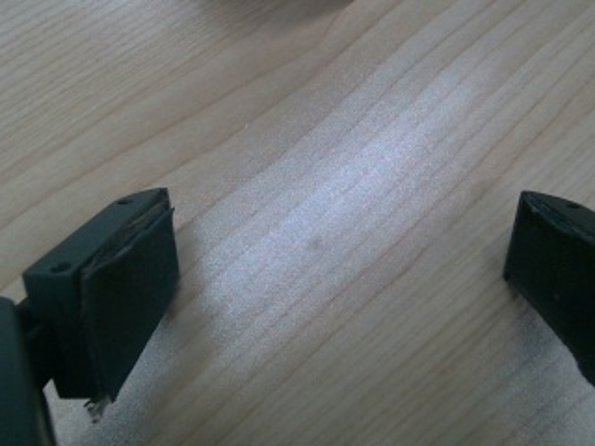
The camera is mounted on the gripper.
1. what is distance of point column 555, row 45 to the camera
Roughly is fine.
12 cm
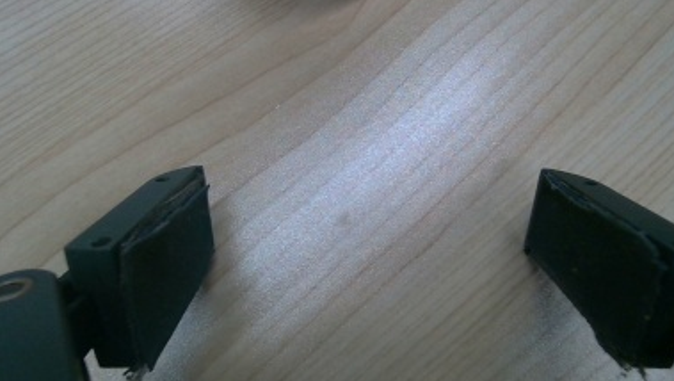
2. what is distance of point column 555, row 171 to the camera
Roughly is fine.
9 cm
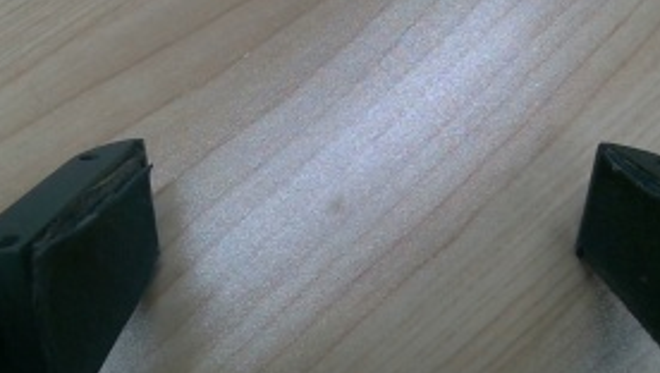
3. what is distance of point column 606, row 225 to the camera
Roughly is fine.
8 cm
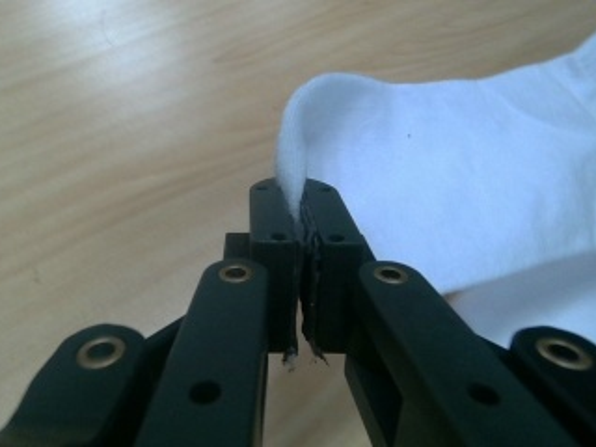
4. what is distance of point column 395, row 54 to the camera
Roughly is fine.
27 cm
